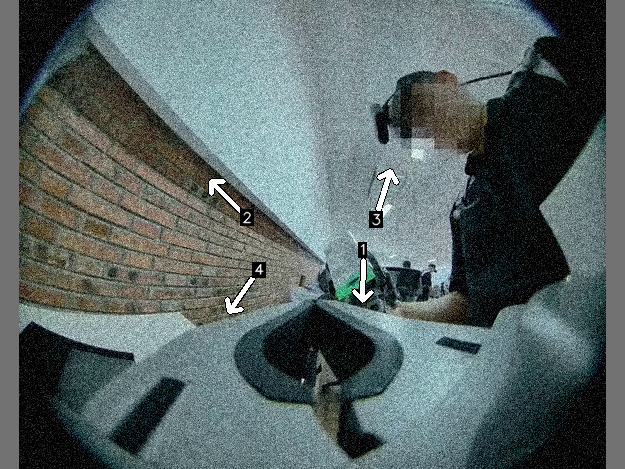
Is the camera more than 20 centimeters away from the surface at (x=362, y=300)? Yes
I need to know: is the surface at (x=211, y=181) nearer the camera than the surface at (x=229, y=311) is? Yes
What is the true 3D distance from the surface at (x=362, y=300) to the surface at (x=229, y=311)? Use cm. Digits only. 92.8
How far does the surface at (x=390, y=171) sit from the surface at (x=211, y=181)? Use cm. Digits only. 274.0
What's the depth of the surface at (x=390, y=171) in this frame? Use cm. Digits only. 226.8
